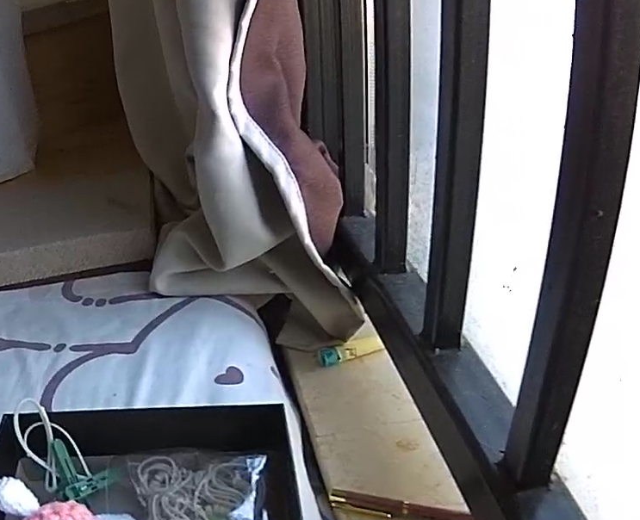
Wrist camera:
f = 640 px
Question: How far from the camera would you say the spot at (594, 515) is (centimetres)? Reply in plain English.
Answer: Somewhere near 34 cm.

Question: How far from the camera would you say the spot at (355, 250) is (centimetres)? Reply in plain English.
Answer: Somewhere near 64 cm.

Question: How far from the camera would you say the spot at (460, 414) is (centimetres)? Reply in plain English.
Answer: Somewhere near 42 cm.

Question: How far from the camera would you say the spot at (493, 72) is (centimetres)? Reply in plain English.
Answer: Somewhere near 39 cm.

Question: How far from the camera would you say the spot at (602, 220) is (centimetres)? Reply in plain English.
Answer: Somewhere near 28 cm.

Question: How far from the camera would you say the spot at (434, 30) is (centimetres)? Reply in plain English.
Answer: Somewhere near 48 cm.

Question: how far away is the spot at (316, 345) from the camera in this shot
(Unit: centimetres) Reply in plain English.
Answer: Approximately 67 cm.

